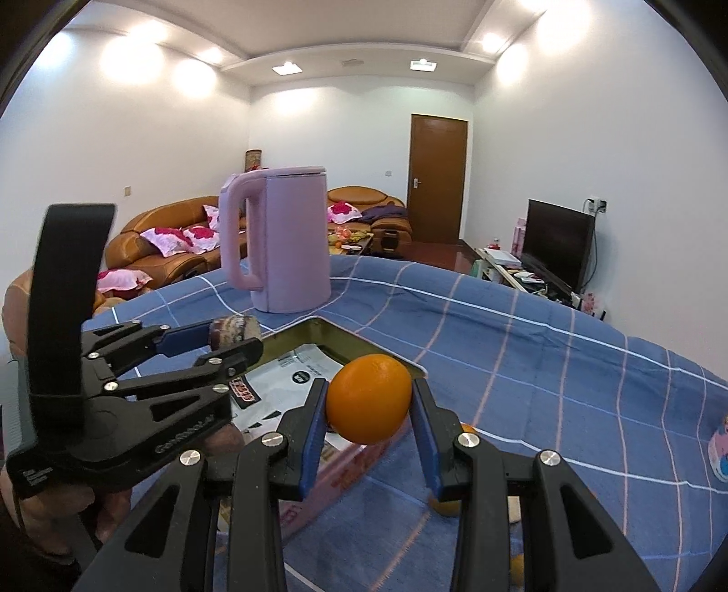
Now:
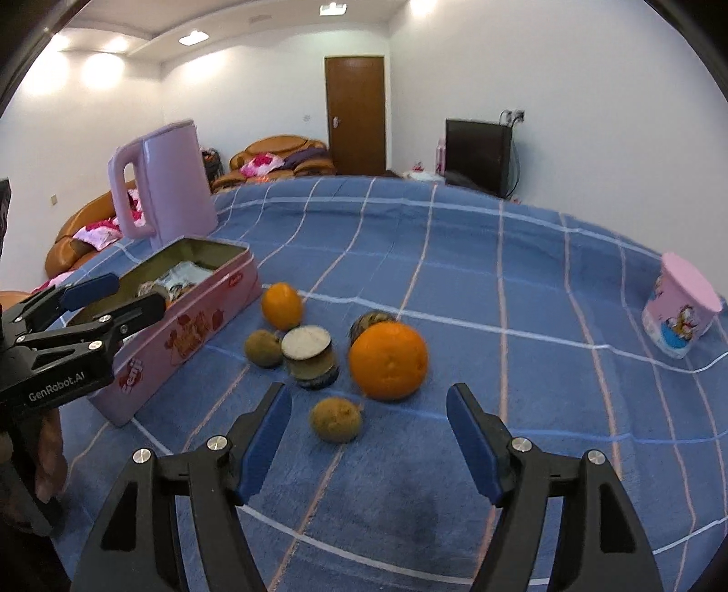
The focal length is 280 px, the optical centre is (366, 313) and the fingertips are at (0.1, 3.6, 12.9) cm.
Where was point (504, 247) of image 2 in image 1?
[624, 384]
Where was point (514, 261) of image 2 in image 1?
[629, 398]
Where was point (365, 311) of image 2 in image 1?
[534, 453]
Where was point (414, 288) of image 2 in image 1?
[562, 427]
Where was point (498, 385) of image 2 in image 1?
[621, 523]
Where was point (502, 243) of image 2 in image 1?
[623, 380]
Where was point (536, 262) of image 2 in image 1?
[646, 400]
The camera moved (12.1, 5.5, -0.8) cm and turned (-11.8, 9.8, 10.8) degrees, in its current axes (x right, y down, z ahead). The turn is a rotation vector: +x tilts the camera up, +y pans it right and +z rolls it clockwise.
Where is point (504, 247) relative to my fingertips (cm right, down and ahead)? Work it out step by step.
Same point in image 1: (624, 384)
Lens distortion: too large to triangulate
Depth ≈ 29.3 cm
Right of the camera ≈ 16.1 cm
Down from the camera ≈ -7.8 cm
From the fingertips = (right, down, depth) − fingertips = (16.1, -7.8, 29.3) − (0.1, 3.6, 12.9) = (16.0, -11.4, 16.4) cm
Between the fingers? no
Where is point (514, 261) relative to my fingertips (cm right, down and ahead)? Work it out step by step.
Same point in image 1: (629, 398)
Lens distortion: too large to triangulate
Depth ≈ 28.8 cm
Right of the camera ≈ 17.1 cm
Down from the camera ≈ -6.0 cm
From the fingertips = (right, down, depth) − fingertips = (17.1, -6.0, 28.8) − (0.1, 3.6, 12.9) = (17.0, -9.6, 15.9) cm
Between the fingers? no
